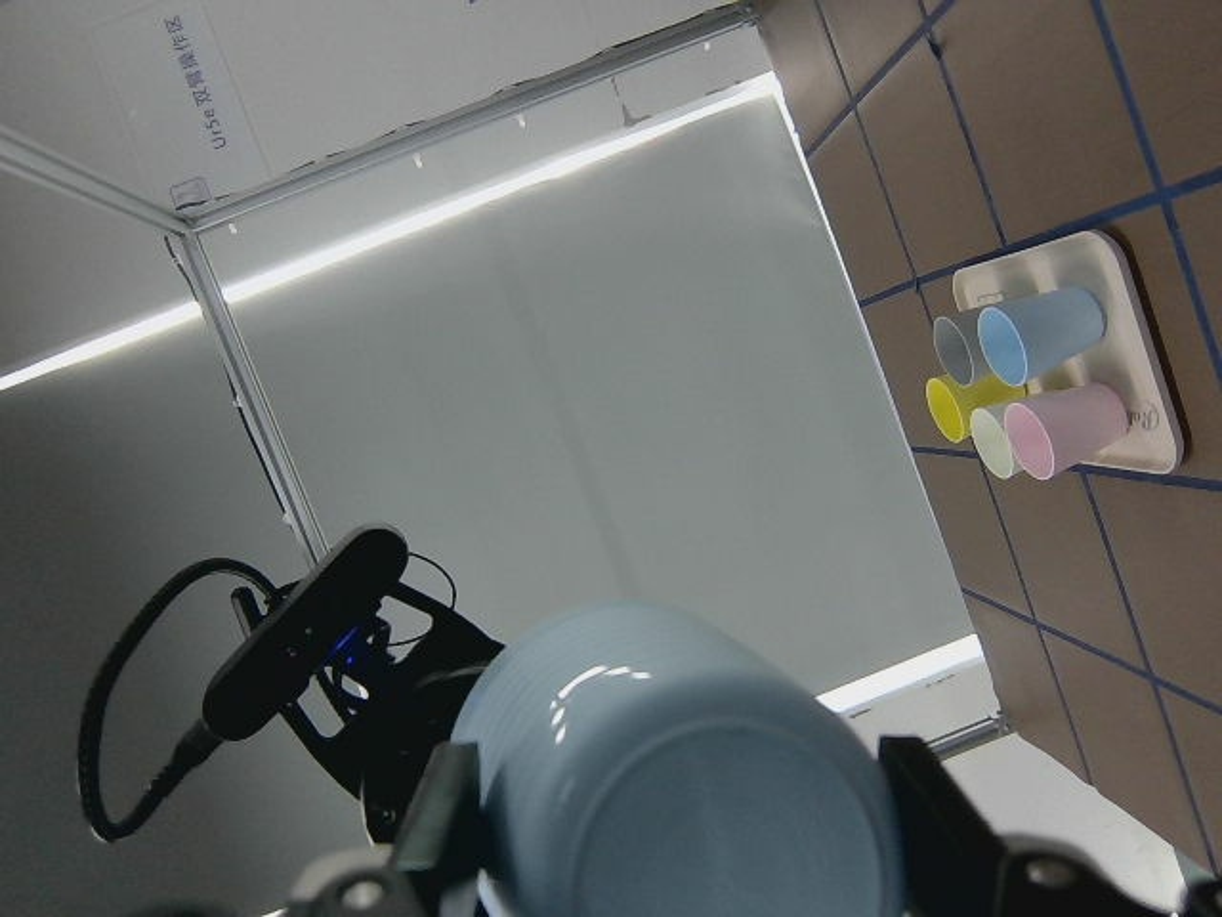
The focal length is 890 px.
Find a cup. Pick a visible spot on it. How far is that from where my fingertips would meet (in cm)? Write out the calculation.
Where the fingertips would meet: pixel (680, 778), depth ≈ 16.0 cm
Cup: pixel (1028, 335), depth ≈ 77.2 cm
Forward = object depth − fingertip depth = 77.2 − 16.0 = 61.2 cm
Right of the fingertips ≈ 34.8 cm
Down from the fingertips ≈ -16.5 cm
Total distance = √(forward² + right² + down²) = √(61.2² + 34.8² + (-16.5)²) = 72.3 cm
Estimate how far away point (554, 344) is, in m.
2.50
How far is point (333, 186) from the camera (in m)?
1.44
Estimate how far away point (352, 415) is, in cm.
252.6
